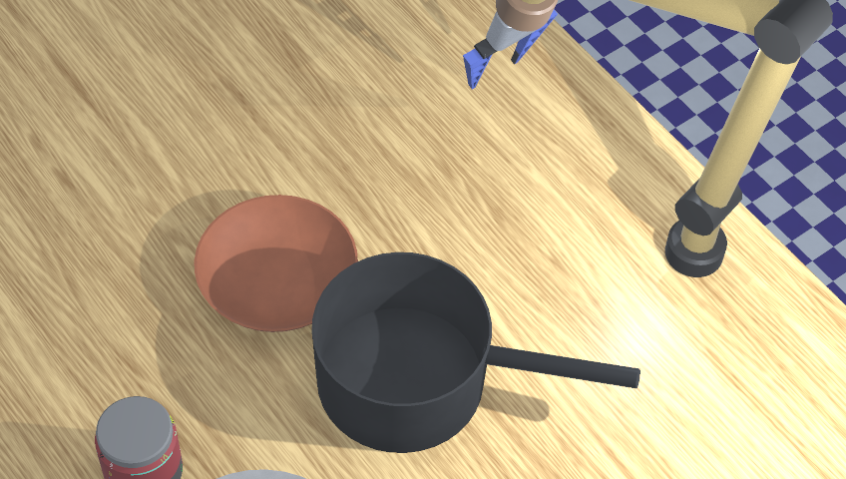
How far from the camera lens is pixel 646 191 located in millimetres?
2168

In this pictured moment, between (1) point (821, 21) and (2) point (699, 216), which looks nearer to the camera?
(1) point (821, 21)

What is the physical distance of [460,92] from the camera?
2.250 m

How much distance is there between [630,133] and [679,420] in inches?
16.46

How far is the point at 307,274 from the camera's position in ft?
6.820

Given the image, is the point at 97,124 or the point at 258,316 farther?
the point at 97,124

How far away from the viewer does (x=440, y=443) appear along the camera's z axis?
1.959 meters

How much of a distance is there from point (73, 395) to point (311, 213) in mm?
359

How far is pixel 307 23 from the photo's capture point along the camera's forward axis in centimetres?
230.9

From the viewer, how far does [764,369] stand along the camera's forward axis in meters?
2.027

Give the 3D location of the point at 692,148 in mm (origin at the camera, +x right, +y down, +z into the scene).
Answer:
(483, -163, 3085)

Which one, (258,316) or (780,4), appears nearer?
(780,4)

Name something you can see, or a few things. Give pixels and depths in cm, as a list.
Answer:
- bowl (271, 260): 208.9 cm

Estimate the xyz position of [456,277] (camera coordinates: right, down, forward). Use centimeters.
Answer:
(3.8, 4.4, 196.5)

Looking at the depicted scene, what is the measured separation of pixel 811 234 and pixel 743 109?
3.952ft

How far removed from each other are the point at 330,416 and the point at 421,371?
122 mm

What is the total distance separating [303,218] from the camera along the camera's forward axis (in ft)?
6.898

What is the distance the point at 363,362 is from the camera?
2012 millimetres
